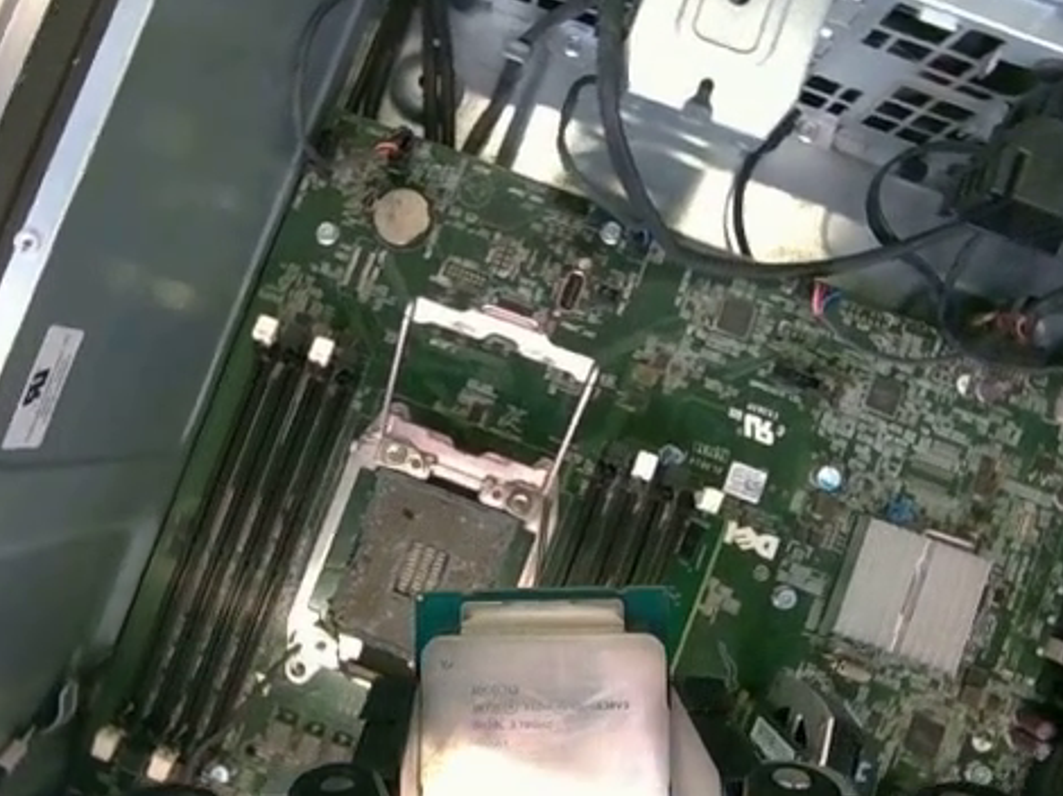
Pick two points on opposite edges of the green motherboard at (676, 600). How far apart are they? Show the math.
Physical size ≈ 29.9 cm
Edge pixels: (203, 423), (1010, 725)
Size in the image = √((1010 − 203)² + (725 − 423)²) = 862 px
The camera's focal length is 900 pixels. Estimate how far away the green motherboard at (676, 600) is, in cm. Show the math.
Depth = focal length × physical size / size in the image = 900 × 29.9 / 862 = 31.2 cm
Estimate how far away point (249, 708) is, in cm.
30.9
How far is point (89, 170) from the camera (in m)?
0.175
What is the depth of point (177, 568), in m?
0.308
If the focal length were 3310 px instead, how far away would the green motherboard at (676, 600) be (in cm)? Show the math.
Depth = focal length × physical size / size in the image = 3310 × 29.9 / 862 = 114.8 cm
